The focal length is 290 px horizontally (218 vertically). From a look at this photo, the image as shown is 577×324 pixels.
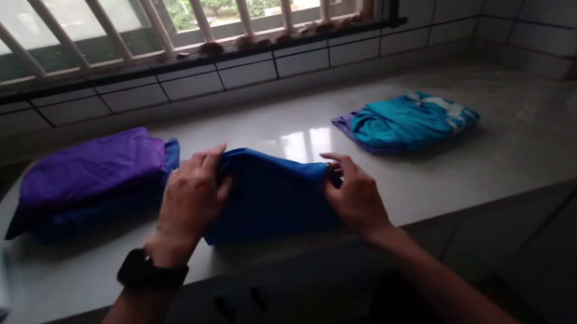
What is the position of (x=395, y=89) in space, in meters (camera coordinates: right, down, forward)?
(0.271, -0.246, 0.741)

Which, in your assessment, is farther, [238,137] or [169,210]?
[238,137]

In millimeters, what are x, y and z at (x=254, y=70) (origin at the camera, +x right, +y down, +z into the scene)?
(-89, -313, 714)

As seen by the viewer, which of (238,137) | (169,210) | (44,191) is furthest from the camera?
(238,137)

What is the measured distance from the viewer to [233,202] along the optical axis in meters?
0.402

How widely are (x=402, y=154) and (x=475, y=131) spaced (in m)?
0.177

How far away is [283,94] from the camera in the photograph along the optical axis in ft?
2.463

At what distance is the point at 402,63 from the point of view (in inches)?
31.36

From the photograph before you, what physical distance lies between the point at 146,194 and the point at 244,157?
0.205 metres

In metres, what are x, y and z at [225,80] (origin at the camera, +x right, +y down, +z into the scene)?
(-0.162, -0.280, 0.714)

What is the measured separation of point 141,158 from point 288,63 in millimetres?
481

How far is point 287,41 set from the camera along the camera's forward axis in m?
0.672

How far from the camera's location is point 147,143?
52.4 cm

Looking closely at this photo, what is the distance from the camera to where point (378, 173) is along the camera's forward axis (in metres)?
0.538

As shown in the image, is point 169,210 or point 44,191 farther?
point 44,191

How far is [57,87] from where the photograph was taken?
61.4 centimetres

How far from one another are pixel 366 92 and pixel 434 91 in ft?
0.528

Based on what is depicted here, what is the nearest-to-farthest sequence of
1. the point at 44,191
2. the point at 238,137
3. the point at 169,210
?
the point at 169,210 → the point at 44,191 → the point at 238,137

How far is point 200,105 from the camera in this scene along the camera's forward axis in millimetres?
725

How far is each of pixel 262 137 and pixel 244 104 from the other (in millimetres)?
121

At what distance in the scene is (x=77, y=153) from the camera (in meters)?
0.502

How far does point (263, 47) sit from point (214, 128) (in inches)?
11.76
